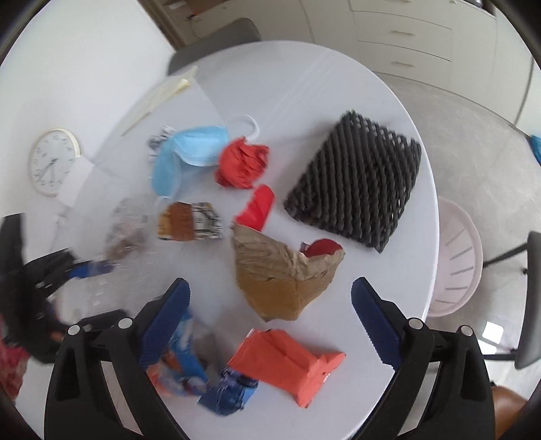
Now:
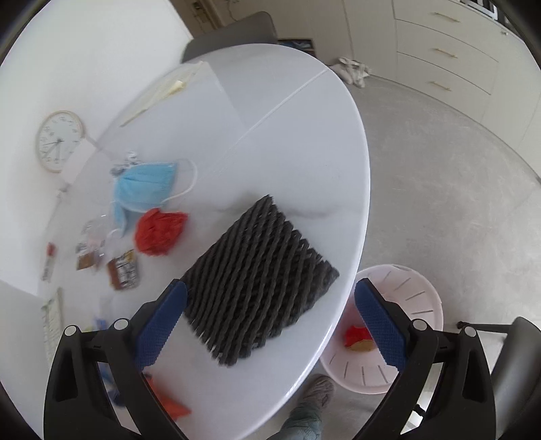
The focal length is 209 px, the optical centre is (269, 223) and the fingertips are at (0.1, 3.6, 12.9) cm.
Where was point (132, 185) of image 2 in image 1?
[185, 142]
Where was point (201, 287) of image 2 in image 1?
[324, 184]
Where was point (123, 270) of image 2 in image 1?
[203, 216]
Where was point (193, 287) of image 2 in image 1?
[316, 188]
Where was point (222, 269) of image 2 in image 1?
[341, 163]
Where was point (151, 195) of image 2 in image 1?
[210, 148]
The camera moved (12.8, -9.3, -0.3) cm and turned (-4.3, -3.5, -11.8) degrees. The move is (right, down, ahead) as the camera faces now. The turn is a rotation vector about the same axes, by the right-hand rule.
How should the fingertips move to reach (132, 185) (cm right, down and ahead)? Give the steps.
In image 1: (185, 142)
Lens distortion: too large to triangulate
Depth ≈ 24.6 cm
Right of the camera ≈ -19.5 cm
Down from the camera ≈ -5.3 cm
Offset = (right, down, depth) - fingertips = (-19.5, -5.3, 24.6) - (0.1, 3.6, 12.9) = (-19.6, -8.9, 11.7) cm
Between the fingers? no
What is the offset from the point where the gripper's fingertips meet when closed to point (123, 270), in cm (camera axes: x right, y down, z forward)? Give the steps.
In image 1: (203, 216)
Lens distortion: too large to triangulate
Depth ≈ 22.5 cm
Right of the camera ≈ -19.6 cm
Down from the camera ≈ 6.3 cm
Offset = (right, down, depth) - fingertips = (-19.6, 6.3, 22.5) - (0.1, 3.6, 12.9) = (-19.7, 2.7, 9.6) cm
Between the fingers? no
